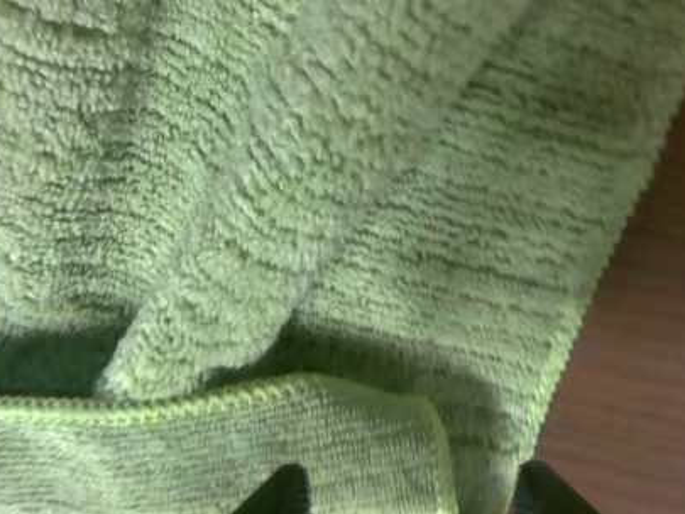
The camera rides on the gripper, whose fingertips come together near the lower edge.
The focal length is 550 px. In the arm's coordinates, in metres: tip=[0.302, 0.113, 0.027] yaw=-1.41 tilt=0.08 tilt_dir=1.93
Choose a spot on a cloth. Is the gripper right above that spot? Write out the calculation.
Cloth: pixel (356, 310)
Spot straight below the gripper: (416, 402)
Error right in the picture ≈ -0.014 m
Error up in the picture ≈ 0.020 m
Picture right, in the arm's axes = (cos(yaw), sin(yaw)) = (cos(-1.41), sin(-1.41)) = (0.160, -0.987)
Picture up, in the arm's axes = (-sin(yaw), cos(yaw)) = (0.987, 0.160)
Move = error right × picture right + error up × picture up = -0.014 × (0.160, -0.987) + 0.020 × (0.987, 0.160) = (0.018, 0.017) m
Target = tip + move = (0.302, 0.113) + (0.018, 0.017) = (0.320, 0.130) m
Distance to move = √(0.018² + 0.017²) = 0.025 m
Lined up (within 0.02 m)? 0.025 ≥ 0.02, so no
